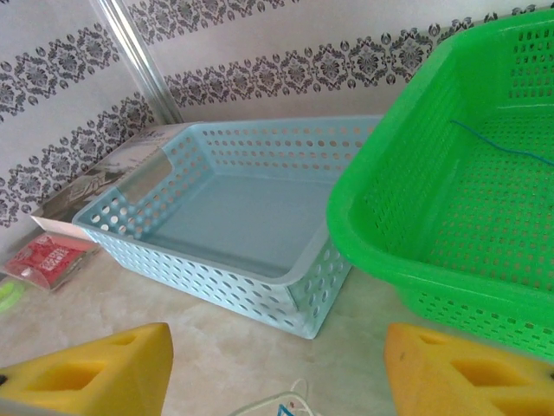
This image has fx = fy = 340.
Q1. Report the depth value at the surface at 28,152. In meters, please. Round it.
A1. 0.56m

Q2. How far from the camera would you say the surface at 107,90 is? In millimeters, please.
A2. 652mm

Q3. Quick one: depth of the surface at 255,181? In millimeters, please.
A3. 461mm

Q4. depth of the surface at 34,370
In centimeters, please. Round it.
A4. 7cm

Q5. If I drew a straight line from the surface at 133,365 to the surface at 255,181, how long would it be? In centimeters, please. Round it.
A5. 40cm

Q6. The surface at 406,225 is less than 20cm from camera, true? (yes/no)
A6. no

